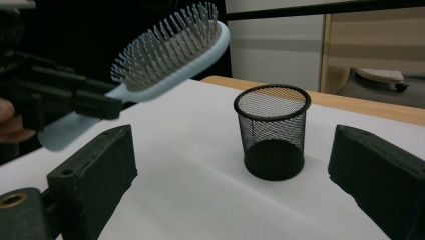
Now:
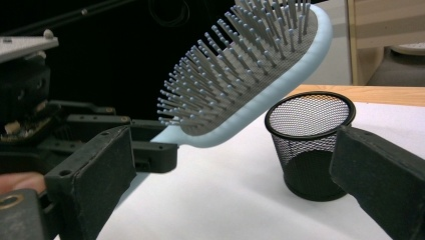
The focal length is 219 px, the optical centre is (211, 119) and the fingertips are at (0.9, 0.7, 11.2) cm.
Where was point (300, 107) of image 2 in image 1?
[266, 95]
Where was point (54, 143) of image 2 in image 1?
[22, 81]
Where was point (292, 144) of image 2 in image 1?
[254, 124]
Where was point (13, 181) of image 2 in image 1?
out of view
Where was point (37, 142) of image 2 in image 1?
[9, 78]
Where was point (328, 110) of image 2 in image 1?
[289, 100]
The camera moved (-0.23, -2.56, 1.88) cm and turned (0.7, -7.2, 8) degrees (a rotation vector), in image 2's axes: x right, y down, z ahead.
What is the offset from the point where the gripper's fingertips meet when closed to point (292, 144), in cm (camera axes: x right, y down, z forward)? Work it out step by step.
In image 1: (254, 124)
Lens distortion: small
Corrected for the turn = (254, 124) rotated by (-0.7, 7.2, -8) degrees = (284, 119)
Parallax in y = 119 - 144 = -25 px
Pixels from centre = 119 - 119 = 0 px
Depth = (focal length * move down - pixels from centre * move ahead) / parallax = (219 * (-2.56) - 0 * 1.88) / (-25) = (-560.64 - 0) / (-25) = -560.64 / (-25) = 22.4 cm
Right of the camera = (x - centre x) * depth / focal length = (292 - 211) * 22.4 / 219 = 8.3 cm
Down from the camera = (y - centre y) * depth / focal length = (144 - 119) * 22.4 / 219 = 2.6 cm
From the fingertips = (right, down, depth) - fingertips = (8.3, 2.6, 22.4) - (0.9, 0.7, 11.2) = (7.4, 1.9, 11.2) cm
If I closed now, would that point be between the fingertips? no
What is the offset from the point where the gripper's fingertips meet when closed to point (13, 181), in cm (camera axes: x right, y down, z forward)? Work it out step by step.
In image 1: out of view, so can't triangulate
Estimated depth ~ 13.1 cm
Right of the camera ~ -12.0 cm
Down from the camera ~ 3.7 cm
From the fingertips = (right, down, depth) - fingertips = (-12.0, 3.7, 13.1) - (0.9, 0.7, 11.2) = (-12.9, 3.0, 1.9) cm
If I closed now, would that point be between the fingertips? no
